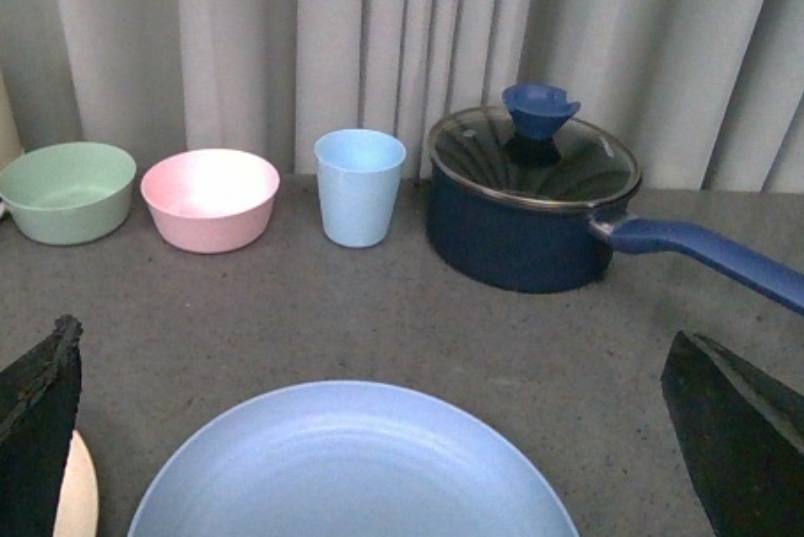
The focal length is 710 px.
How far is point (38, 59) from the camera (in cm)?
68.1
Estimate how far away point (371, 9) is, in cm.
61.1
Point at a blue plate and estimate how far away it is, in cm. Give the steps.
Pixel: (351, 513)
Edges: (144, 495), (556, 495)
Span in the image = 556 - 144 = 412 px
Actual span ≈ 21.2 cm
Distance = focal length × actual span / span in the image = 710 × 21.2 / 412 = 36.5 cm
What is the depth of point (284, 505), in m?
0.383
